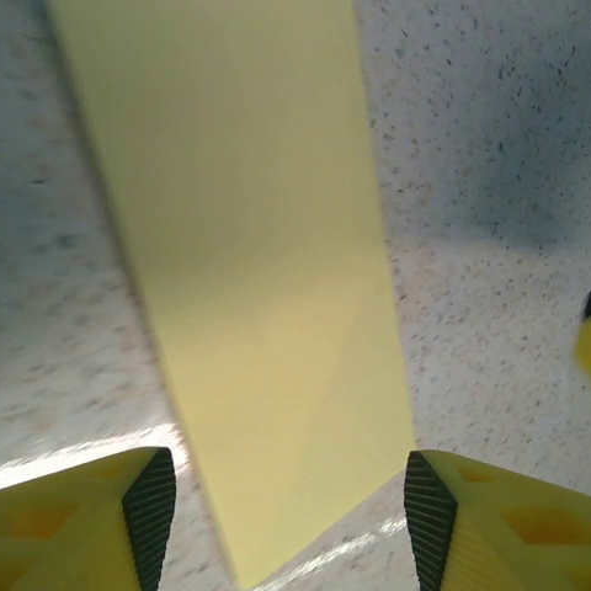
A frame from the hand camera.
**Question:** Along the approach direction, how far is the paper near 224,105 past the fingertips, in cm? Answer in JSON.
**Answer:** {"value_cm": 8.6}

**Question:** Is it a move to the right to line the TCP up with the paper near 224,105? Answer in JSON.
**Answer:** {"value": false}

